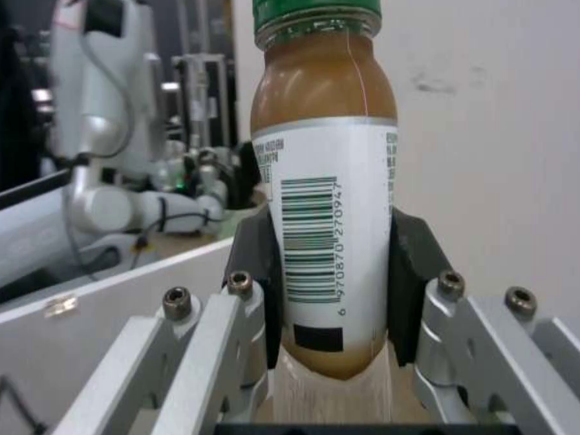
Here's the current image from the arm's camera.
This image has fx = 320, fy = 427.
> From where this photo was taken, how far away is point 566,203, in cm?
61.2
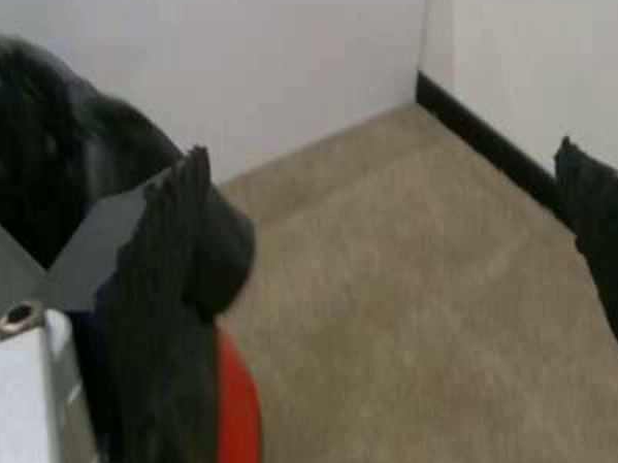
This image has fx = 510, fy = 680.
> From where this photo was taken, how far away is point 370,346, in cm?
68.1
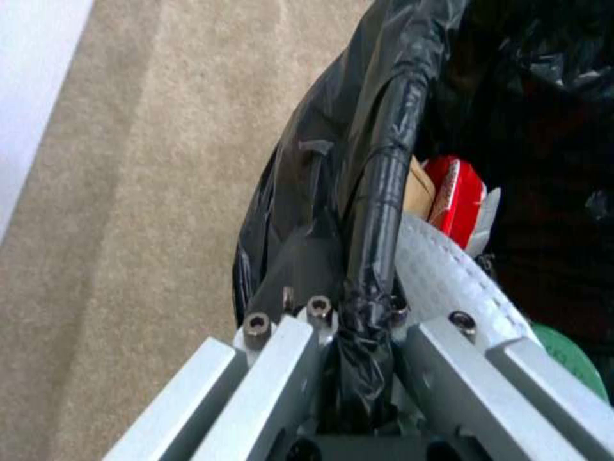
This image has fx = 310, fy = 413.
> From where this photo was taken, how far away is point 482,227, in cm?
21.6
